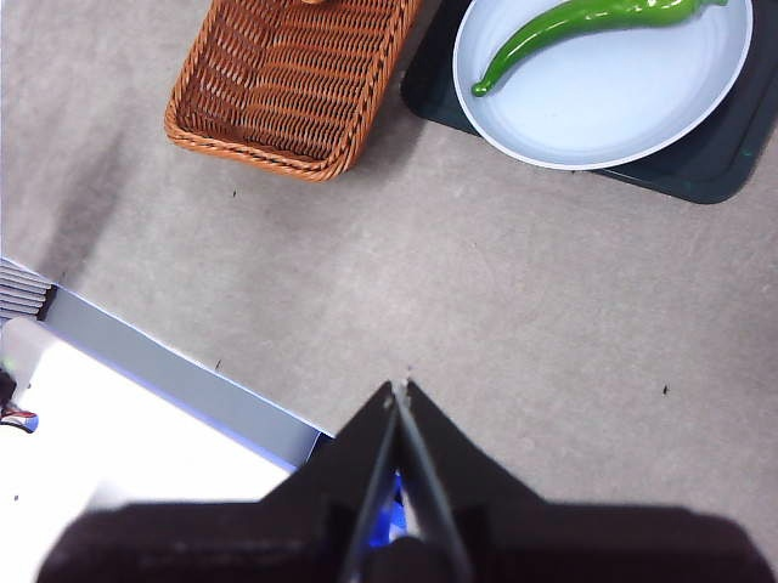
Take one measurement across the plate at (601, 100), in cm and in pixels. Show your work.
Actual size ~ 18.4 cm
Opposite edges: (455, 85), (732, 85)
Size in the image = 732 - 455 = 277 px
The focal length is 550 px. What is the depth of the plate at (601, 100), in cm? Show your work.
Distance = focal length * actual size / size in the image = 550 * 18.4 / 277 = 36.5 cm
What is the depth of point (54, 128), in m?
0.623
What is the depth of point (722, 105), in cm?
37.5
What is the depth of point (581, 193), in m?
0.399
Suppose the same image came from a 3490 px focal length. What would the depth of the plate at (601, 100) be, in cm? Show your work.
Distance = focal length * actual size / size in the image = 3490 * 18.4 / 277 = 231.8 cm
